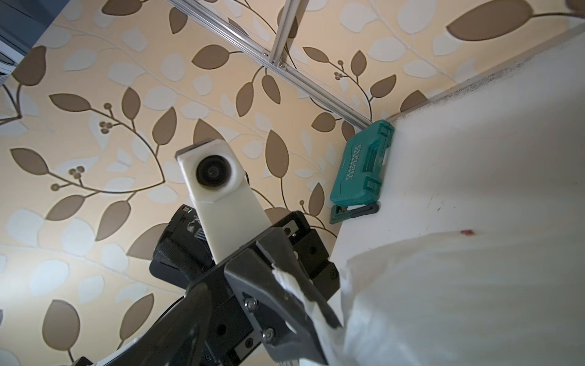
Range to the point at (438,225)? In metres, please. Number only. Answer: 0.368
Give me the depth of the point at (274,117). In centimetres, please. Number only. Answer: 70.0
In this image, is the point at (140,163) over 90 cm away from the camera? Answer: no
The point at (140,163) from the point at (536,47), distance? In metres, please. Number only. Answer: 0.891
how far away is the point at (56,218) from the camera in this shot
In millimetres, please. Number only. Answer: 511
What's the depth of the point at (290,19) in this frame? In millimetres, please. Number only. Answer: 516
